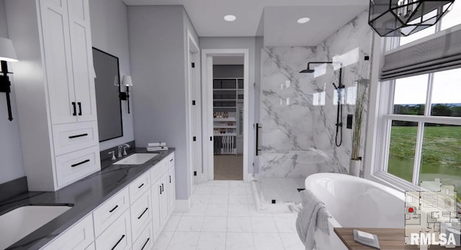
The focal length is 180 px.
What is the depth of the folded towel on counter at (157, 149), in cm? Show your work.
Endpoints: (146, 149), (168, 148)
Real size ≈ 29.0 cm
Apparent size = √((168 − 146)² + (149 − 148)²) = 22 px
Distance from the camera = focal length × real size ÷ apparent size = 180 × 29.0 ÷ 22 = 237.3 cm
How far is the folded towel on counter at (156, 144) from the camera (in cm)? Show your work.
Endpoints: (147, 145), (166, 144)
Real size ≈ 26.1 cm
Apparent size = √((166 − 147)² + (145 − 144)²) = 19 px
Distance from the camera = focal length × real size ÷ apparent size = 180 × 26.1 ÷ 19 = 247.3 cm
